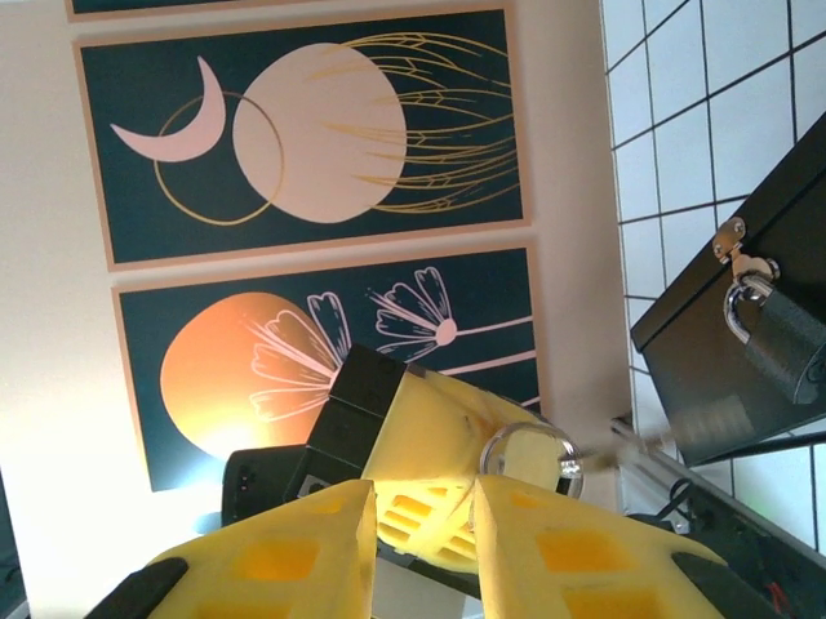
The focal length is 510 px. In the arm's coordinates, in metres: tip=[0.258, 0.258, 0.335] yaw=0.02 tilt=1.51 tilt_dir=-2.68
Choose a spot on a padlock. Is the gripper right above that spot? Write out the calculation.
Padlock: at (777, 333)
Going straight down, the gripper lands: right of the image
Gap right in the image ≈ -0.066 m
Gap up in the image ≈ -0.057 m
Image right, in the arm's axes = (cos(yaw), sin(yaw)) = (cos(0.02), sin(0.02)) = (1.000, 0.020)
Image up, in the arm's axes = (-sin(yaw), cos(yaw)) = (-0.020, 1.000)
Move = gap right · image right + gap up · image up = -0.066 · (1.000, 0.020) + (-0.057) · (-0.020, 1.000) = (-0.065, -0.058) m
New position = tip + move = (0.258, 0.258) + (-0.065, -0.058) = (0.193, 0.200) m
Distance to move = √((-0.065)² + (-0.058)²) = 0.087 m
Lined up (within 0.02 m)? 0.087 ≥ 0.02, so no
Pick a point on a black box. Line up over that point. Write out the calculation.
Black box: at (710, 388)
Going straight down, the gripper lands: right of the image
Gap right in the image ≈ -0.082 m
Gap up in the image ≈ -0.125 m
Image right, in the arm's axes = (cos(yaw), sin(yaw)) = (cos(0.02), sin(0.02)) = (1.000, 0.020)
Image up, in the arm's axes = (-sin(yaw), cos(yaw)) = (-0.020, 1.000)
Move = gap right · image right + gap up · image up = -0.082 · (1.000, 0.020) + (-0.125) · (-0.020, 1.000) = (-0.080, -0.127) m
New position = tip + move = (0.258, 0.258) + (-0.080, -0.127) = (0.178, 0.131) m
Distance to move = √((-0.080)² + (-0.127)²) = 0.150 m
Lined up before moving (within 0.02 m)? 0.150 ≥ 0.02, so no
